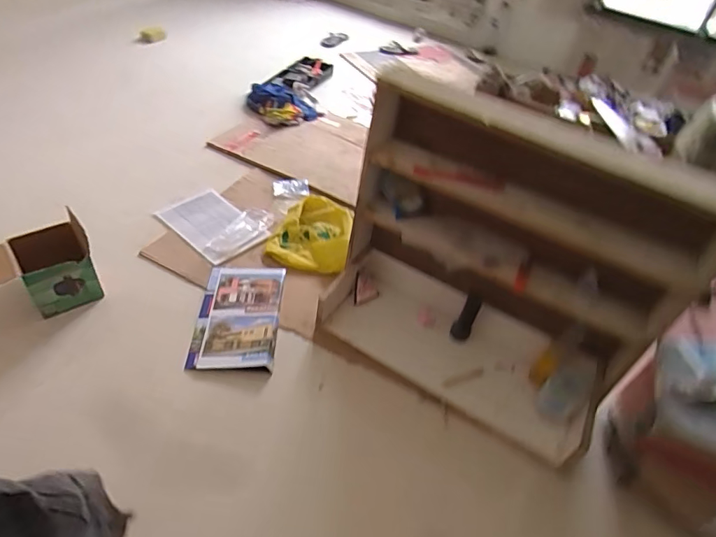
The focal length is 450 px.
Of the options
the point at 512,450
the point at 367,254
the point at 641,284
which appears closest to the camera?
the point at 641,284

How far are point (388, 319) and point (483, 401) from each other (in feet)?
1.012

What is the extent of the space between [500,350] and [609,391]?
25.5cm

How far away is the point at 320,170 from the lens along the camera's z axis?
1675 millimetres

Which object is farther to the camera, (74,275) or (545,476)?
(74,275)

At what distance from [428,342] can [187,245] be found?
73.7cm

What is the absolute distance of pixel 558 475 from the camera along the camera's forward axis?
3.017 ft

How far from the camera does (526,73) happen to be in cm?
182.9

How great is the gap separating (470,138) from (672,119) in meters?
1.920

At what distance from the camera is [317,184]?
60.99 inches

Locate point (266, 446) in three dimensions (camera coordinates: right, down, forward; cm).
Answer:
(-20.1, 39.0, 97.9)

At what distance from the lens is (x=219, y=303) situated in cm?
116.5

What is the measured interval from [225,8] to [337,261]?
1.994m

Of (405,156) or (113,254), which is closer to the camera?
(405,156)

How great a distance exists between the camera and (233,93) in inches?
78.18

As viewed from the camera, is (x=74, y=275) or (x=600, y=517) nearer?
(x=600, y=517)

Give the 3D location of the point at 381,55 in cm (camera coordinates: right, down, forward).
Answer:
(12.9, -117.2, 246.0)

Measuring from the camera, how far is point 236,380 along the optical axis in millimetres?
1039

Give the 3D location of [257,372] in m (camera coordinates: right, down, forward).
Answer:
(-0.236, 0.244, 1.052)

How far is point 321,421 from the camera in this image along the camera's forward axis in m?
1.014

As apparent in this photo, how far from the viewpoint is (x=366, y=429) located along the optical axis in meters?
1.007

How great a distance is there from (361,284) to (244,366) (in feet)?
1.216

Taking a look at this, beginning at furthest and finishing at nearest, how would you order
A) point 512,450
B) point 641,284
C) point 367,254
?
1. point 367,254
2. point 512,450
3. point 641,284
